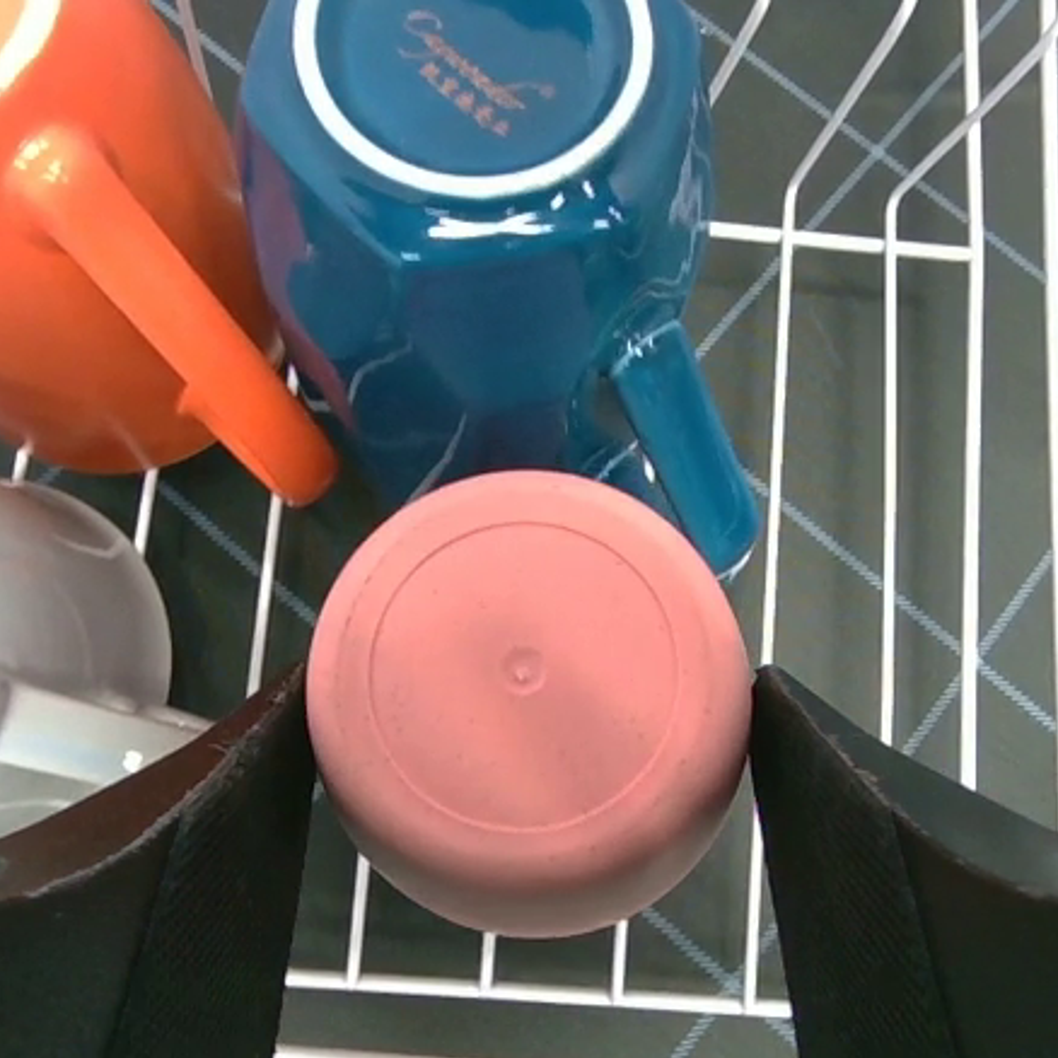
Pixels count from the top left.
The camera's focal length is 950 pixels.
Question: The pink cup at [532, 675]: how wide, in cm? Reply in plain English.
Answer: The real-world width of the pink cup at [532, 675] is close to 5.8 centimetres.

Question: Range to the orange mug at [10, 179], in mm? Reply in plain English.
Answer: Seen from the camera, the orange mug at [10, 179] lies at a depth of 133 millimetres.

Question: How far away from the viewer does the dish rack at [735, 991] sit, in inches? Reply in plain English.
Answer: Along the camera's viewing axis, the dish rack at [735, 991] is 9.1 inches out.

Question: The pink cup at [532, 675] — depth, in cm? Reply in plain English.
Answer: The depth of the pink cup at [532, 675] is 12.3 centimetres.

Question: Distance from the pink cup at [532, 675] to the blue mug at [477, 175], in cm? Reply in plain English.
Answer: Going straight from the blue mug at [477, 175] to the pink cup at [532, 675] covers 6.4 centimetres.

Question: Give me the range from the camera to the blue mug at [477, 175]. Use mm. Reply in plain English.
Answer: Seen from the camera, the blue mug at [477, 175] lies at a depth of 120 millimetres.

